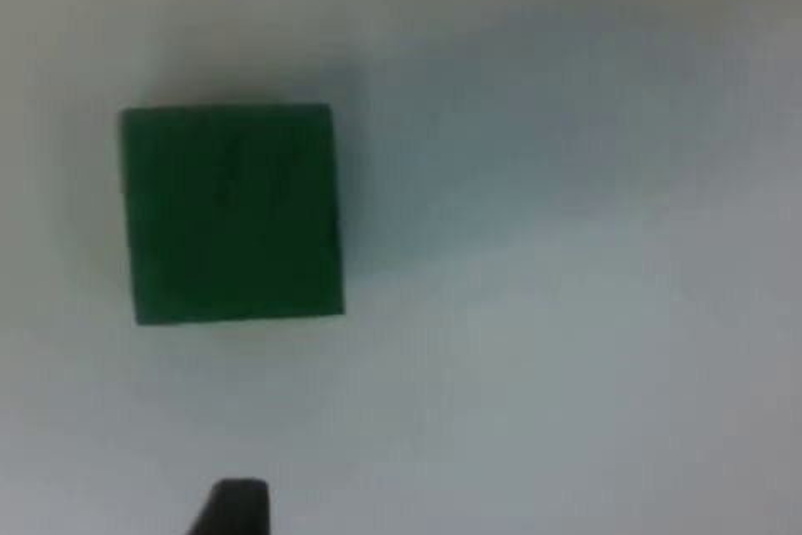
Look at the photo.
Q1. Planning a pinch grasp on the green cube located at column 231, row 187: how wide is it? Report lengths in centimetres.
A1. 4.7 centimetres

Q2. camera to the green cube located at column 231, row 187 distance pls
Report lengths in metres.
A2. 0.235 metres

